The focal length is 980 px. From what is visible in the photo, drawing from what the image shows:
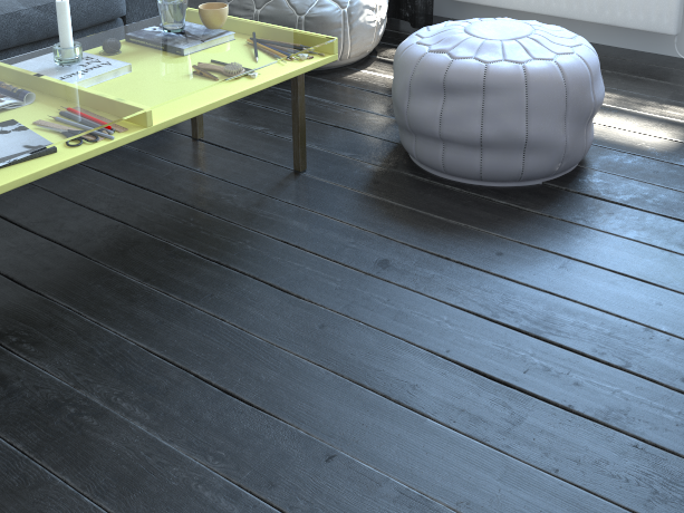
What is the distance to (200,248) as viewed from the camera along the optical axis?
2.47 meters

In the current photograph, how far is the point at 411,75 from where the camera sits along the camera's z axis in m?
2.72

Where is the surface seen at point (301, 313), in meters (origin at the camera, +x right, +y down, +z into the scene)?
(-0.09, 0.12, 2.20)

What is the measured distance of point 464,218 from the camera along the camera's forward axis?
8.53ft

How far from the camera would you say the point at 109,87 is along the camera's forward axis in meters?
10.9

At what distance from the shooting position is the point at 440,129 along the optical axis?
2698 mm

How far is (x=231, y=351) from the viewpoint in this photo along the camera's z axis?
208 centimetres

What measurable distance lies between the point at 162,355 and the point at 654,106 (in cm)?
201

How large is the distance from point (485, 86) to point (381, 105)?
791 millimetres

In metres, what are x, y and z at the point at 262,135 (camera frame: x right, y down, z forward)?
(-0.25, -0.38, 3.12)

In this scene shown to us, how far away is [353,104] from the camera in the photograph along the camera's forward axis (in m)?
3.36

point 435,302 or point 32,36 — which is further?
point 32,36

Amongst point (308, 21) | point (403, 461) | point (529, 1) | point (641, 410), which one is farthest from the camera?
point (529, 1)

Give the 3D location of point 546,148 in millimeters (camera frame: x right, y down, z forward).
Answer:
(554, -291, 2674)

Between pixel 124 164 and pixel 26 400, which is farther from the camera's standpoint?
pixel 124 164

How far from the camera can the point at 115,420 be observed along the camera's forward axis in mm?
1879

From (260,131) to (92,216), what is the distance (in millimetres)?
732

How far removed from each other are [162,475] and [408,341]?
598mm

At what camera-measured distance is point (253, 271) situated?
2.36 m

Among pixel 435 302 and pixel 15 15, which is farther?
pixel 15 15

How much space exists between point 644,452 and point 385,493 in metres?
0.46

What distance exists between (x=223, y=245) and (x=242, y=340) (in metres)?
0.42

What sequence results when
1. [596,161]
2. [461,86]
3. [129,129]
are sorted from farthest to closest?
[596,161] > [461,86] > [129,129]
